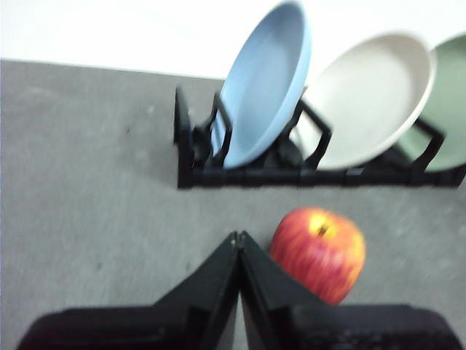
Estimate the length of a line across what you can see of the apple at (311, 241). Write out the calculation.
Physical size ≈ 6.9 cm
Endpoints: (283, 219), (357, 276)
Apparent size = √((357 - 283)² + (276 - 219)²) = 93 px
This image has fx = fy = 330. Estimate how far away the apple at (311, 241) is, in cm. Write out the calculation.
Distance from the camera = focal length × physical size / apparent size = 330 × 6.9 / 93 = 24.5 cm
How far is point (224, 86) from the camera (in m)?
0.47
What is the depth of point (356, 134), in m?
0.43
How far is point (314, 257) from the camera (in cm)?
24.1
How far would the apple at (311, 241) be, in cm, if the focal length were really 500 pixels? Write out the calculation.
Distance from the camera = focal length × physical size / apparent size = 500 × 6.9 / 93 = 37.1 cm
